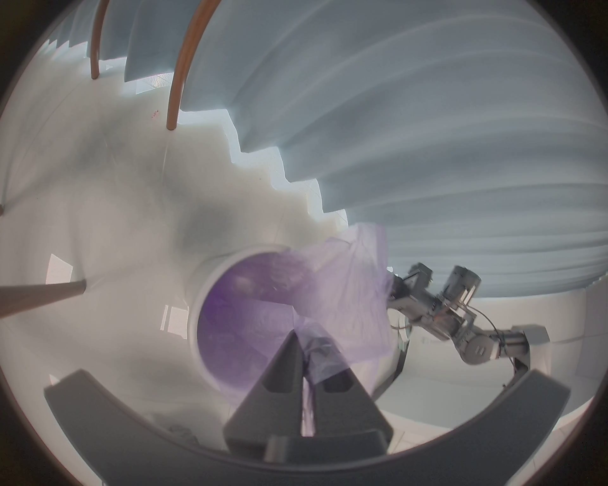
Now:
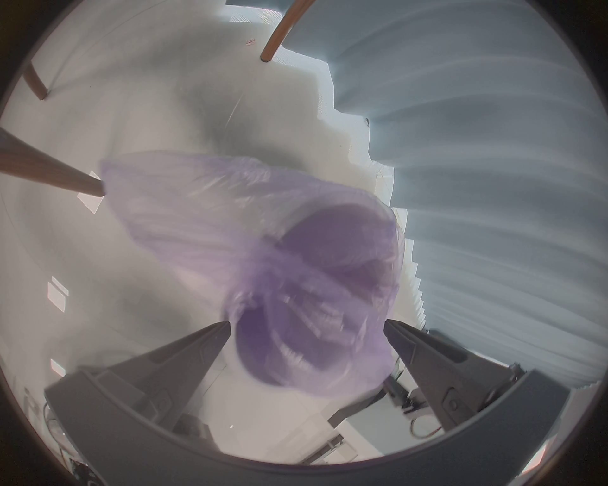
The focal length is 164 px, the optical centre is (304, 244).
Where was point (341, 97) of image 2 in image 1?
[244, 139]
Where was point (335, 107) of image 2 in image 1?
[242, 150]
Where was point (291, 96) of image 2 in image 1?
[204, 153]
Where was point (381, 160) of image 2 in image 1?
[299, 180]
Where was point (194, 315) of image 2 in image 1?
[188, 362]
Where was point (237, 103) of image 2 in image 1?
[162, 178]
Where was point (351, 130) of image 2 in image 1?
[267, 161]
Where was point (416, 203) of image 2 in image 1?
[344, 203]
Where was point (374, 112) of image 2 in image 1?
[278, 141]
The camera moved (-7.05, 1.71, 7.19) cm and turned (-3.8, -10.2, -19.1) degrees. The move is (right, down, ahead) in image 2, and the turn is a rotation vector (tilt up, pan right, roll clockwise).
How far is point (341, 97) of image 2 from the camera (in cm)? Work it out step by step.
In image 1: (244, 139)
Lens distortion: too large to triangulate
Depth ≈ 30.2 cm
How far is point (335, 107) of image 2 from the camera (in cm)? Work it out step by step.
In image 1: (242, 150)
Lens distortion: too large to triangulate
Depth ≈ 33.2 cm
